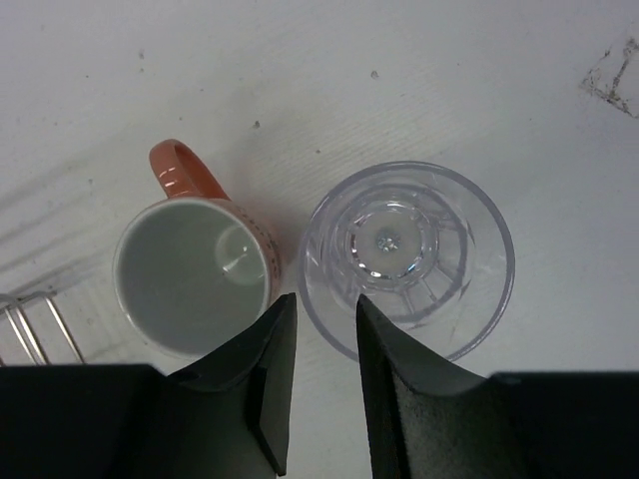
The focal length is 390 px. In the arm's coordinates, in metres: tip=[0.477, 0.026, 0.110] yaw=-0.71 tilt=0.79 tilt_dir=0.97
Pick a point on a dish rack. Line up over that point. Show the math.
Dish rack: at (12, 304)
Where the gripper would land: (341, 260)
Gap right in the picture: about -0.222 m
Gap up in the picture: about -0.033 m
Picture right, in the arm's axes = (cos(yaw), sin(yaw)) = (cos(-0.71), sin(-0.71)) = (0.758, -0.652)
Picture up, in the arm's axes = (-sin(yaw), cos(yaw)) = (0.652, 0.758)
Move = gap right * picture right + gap up * picture up = -0.222 * (0.758, -0.652) + (-0.033) * (0.652, 0.758) = (-0.190, 0.120) m
New position = tip + move = (0.477, 0.026) + (-0.190, 0.120) = (0.287, 0.146) m
Length of the move = sqrt((-0.190)^2 + 0.120^2) = 0.225 m
Lined up already (within 0.02 m)? 0.225 >= 0.02, so no
